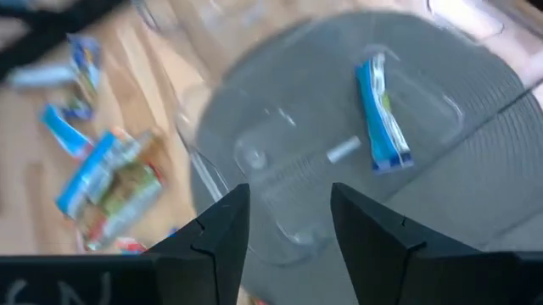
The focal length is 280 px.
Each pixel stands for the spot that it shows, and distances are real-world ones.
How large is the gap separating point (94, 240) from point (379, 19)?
0.436 metres

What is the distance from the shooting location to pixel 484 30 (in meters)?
0.312

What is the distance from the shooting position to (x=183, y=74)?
39.2 centimetres

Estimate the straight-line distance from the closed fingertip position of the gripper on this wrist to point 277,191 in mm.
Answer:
196

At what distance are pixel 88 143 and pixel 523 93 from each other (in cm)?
51.9

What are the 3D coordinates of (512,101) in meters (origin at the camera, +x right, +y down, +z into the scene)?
(0.248, -0.052, 0.280)

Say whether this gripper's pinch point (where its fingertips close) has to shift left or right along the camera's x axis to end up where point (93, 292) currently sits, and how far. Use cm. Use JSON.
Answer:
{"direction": "left", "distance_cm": 3.3}

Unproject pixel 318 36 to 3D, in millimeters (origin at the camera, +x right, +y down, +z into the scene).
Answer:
(63, -151, 360)

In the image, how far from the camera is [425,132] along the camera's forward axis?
0.289 meters

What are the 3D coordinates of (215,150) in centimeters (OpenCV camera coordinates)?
(-6.7, -0.2, 33.9)

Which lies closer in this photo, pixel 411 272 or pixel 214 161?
pixel 411 272

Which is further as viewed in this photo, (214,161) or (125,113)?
(125,113)

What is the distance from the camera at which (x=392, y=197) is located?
0.275m

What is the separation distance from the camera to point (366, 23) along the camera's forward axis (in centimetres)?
35.0

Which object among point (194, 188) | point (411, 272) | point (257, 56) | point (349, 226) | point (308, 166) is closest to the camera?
point (411, 272)

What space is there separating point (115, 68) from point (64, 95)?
96 millimetres

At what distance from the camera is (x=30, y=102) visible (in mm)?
449

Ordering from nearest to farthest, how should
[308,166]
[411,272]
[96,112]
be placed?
[411,272] < [308,166] < [96,112]

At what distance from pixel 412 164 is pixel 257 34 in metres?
0.263

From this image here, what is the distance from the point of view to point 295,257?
27.7 centimetres

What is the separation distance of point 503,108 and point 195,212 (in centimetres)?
34.6

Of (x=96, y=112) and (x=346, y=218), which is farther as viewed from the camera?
(x=96, y=112)

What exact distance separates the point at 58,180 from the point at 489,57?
1.840ft

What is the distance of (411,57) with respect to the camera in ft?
1.053

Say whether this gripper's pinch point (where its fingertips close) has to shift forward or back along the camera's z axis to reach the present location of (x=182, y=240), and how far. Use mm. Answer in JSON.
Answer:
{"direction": "back", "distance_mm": 45}

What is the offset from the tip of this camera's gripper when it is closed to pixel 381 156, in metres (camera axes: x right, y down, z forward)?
(0.100, -0.014, 0.167)

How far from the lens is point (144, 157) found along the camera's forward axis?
0.347 meters
